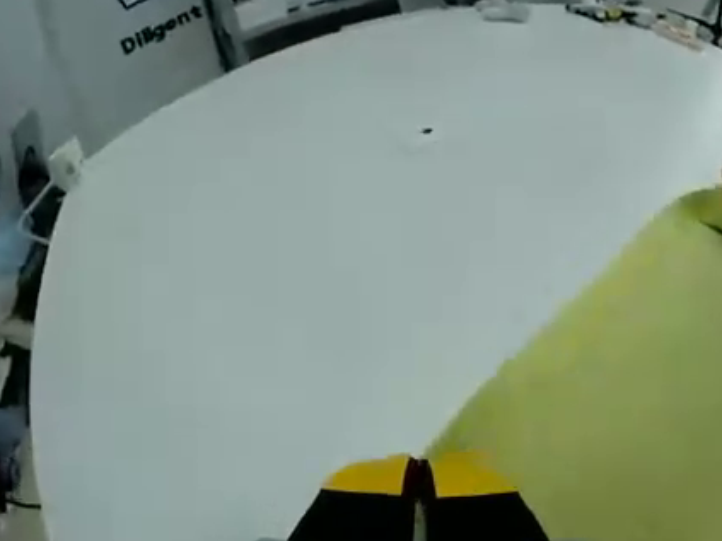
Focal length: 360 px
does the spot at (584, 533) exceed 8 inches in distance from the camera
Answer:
No.
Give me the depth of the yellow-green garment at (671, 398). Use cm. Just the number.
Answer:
12.7
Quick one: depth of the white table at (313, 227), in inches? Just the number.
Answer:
10.8
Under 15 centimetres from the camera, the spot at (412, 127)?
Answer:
No.
